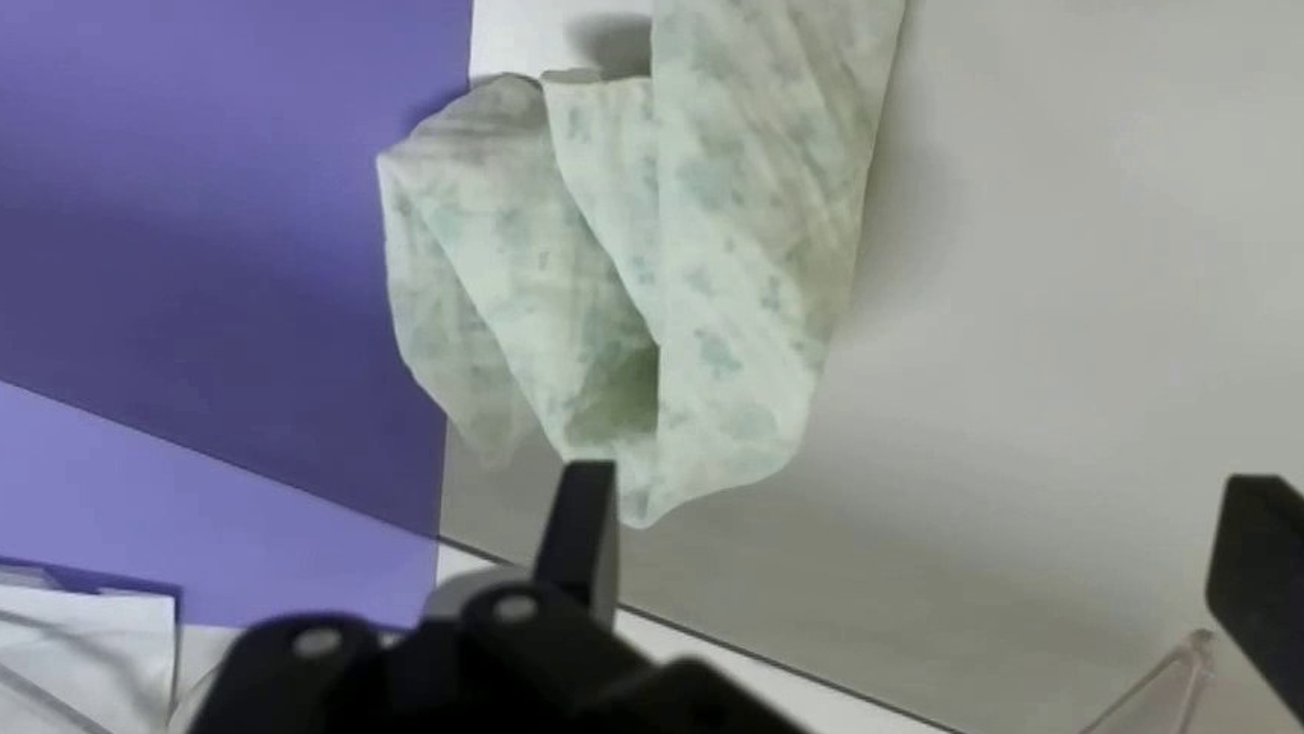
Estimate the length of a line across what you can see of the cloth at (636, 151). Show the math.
Real span ~ 12.5 cm
Endpoints: (439, 113), (862, 195)
Span in pixels = sqrt((862 - 439)**2 + (195 - 113)**2) = 431 px
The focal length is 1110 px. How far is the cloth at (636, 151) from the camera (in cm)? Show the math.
Depth = focal length * real span / span in pixels = 1110 * 12.5 / 431 = 32.2 cm
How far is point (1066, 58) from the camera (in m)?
0.341
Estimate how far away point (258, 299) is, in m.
0.366
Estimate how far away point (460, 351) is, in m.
0.343
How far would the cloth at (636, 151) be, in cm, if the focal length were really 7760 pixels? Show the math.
Depth = focal length * real span / span in pixels = 7760 * 12.5 / 431 = 225.1 cm
